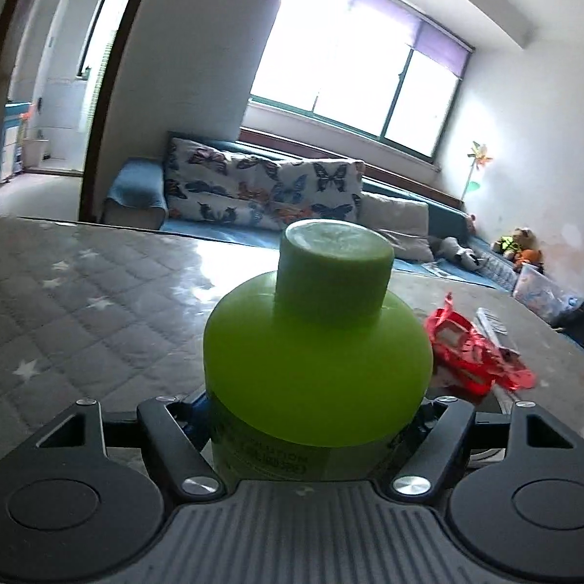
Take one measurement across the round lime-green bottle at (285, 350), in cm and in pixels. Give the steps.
Real size ≈ 6.4 cm
Edge pixels: (204, 354), (430, 345)
Size in pixels = √((430 − 204)² + (354 − 345)²) = 226 px
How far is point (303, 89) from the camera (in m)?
2.623
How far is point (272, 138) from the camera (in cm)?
216.6
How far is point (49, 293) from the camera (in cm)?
30.8
